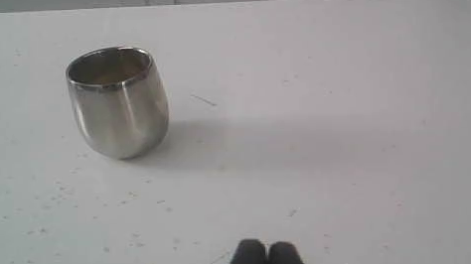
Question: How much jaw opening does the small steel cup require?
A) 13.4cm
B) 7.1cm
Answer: B

